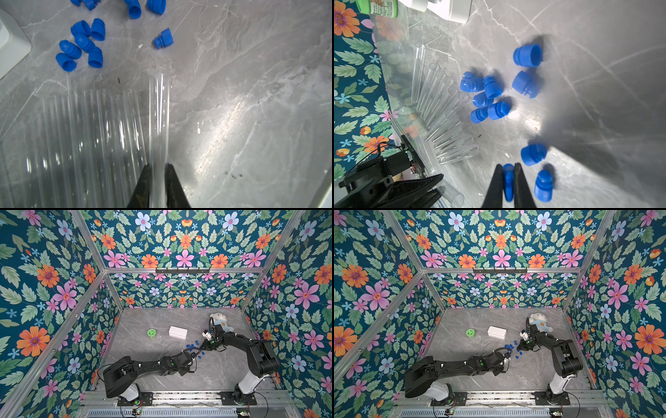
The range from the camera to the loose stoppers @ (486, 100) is 0.131 metres.
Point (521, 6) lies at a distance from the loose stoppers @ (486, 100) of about 0.082 metres.
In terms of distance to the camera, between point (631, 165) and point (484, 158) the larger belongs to point (484, 158).
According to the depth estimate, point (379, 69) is 0.565 metres from the camera.
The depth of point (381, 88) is 0.593 metres.
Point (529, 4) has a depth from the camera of 0.091 metres.
